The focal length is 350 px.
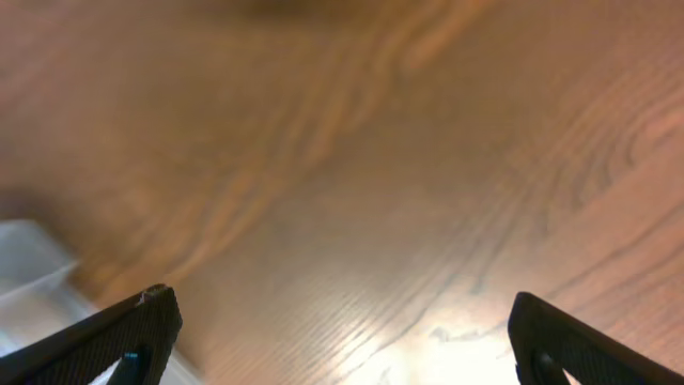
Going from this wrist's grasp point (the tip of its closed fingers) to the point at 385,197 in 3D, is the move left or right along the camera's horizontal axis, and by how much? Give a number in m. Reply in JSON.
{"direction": "right", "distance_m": 0.040}

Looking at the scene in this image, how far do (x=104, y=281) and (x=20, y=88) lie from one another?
0.187 meters

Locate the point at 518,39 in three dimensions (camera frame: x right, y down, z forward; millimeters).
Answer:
(144, -122, 275)

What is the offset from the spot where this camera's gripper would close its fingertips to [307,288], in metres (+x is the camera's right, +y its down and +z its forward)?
(-0.028, 0.051, 0.213)

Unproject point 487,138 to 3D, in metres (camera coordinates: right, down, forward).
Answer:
(0.123, -0.043, 0.285)

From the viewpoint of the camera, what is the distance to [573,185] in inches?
11.21

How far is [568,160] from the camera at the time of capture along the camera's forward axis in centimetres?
28.3

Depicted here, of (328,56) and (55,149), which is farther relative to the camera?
(55,149)

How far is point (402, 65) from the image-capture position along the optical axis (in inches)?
11.14

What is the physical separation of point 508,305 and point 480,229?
7.2cm

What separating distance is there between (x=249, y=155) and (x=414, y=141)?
140 mm

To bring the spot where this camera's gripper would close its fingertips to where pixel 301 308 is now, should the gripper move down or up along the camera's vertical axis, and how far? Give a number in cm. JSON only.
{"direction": "down", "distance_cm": 7.0}

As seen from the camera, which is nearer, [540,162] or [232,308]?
[540,162]

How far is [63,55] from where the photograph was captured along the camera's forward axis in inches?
11.78

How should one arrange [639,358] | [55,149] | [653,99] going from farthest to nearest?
[55,149] > [653,99] > [639,358]

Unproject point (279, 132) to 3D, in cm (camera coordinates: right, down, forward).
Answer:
(-5.0, -5.0, 29.5)

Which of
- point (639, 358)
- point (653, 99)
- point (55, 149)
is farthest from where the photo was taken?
point (55, 149)

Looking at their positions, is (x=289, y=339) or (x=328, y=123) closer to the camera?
(x=328, y=123)

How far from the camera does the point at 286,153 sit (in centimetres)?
29.6

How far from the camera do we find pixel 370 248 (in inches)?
11.84

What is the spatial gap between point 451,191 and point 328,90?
0.133 meters

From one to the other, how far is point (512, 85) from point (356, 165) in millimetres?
142

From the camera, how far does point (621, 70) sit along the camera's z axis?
0.273 meters

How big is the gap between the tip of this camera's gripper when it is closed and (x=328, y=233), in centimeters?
20.7

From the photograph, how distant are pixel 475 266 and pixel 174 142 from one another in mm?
281

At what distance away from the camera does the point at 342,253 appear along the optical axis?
11.92 inches

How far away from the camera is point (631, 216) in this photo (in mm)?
284
